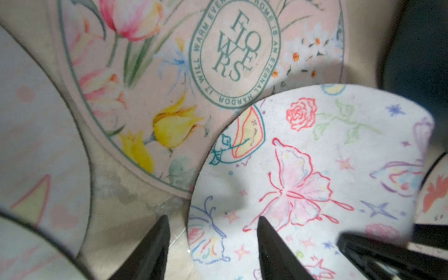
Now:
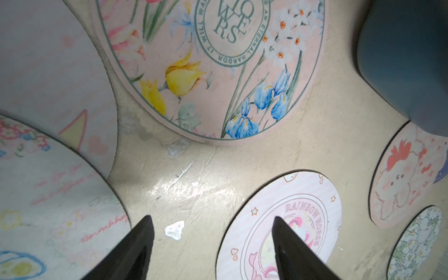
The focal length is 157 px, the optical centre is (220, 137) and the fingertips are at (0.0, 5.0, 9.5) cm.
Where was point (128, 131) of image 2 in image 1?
[105, 194]
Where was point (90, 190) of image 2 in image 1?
[52, 276]
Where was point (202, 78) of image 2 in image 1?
[198, 124]
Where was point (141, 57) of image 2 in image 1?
[121, 106]
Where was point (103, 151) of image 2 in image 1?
[70, 223]
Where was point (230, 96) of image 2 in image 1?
[233, 143]
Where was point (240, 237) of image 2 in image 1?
out of view
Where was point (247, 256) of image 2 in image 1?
out of view
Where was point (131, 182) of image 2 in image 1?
[109, 257]
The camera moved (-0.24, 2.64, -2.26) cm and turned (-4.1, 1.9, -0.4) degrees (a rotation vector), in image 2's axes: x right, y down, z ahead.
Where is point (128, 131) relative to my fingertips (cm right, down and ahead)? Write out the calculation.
Match in image 1: (105, 194)
Lens distortion: small
With the camera's turn undone = (105, 194) rotated by (4.1, -1.9, 0.4) degrees = (99, 182)
Disparity in y = 182 - 131 = 51 px
Pixels from centre = 182 - 137 = 45 px
Depth = (focal length * move down - pixels from centre * move ahead) / disparity = (157 * 2.64 - 45 * (-2.26)) / 51 = (414.48 - (-101.7)) / 51 = 516.18 / 51 = 10.1 cm
Right of the camera = (x - centre x) * depth / focal length = (128 - 220) * 10.1 / 157 = -5.9 cm
Down from the camera = (y - centre y) * depth / focal length = (131 - 137) * 10.1 / 157 = -0.4 cm
Offset = (right, down, depth) - fingertips = (-5.9, -0.4, 10.1) - (0.0, 5.0, 9.5) = (-5.9, -5.4, 0.6) cm
Between the fingers? no
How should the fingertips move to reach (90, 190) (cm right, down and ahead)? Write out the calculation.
Match in image 1: (52, 276)
Lens distortion: small
With the camera's turn undone = (52, 276) rotated by (4.1, -1.9, 0.4) degrees = (50, 260)
Disparity in y = 260 - 190 = 70 px
Pixels from centre = 260 - 137 = 123 px
Depth = (focal length * move down - pixels from centre * move ahead) / disparity = (157 * 2.64 - 123 * (-2.26)) / 70 = (414.48 - (-277.98)) / 70 = 692.46 / 70 = 9.9 cm
Right of the camera = (x - centre x) * depth / focal length = (90 - 220) * 9.9 / 157 = -8.2 cm
Down from the camera = (y - centre y) * depth / focal length = (190 - 137) * 9.9 / 157 = 3.3 cm
Offset = (right, down, depth) - fingertips = (-8.2, 3.3, 9.9) - (0.0, 5.0, 9.5) = (-8.2, -1.7, 0.4) cm
Between the fingers? no
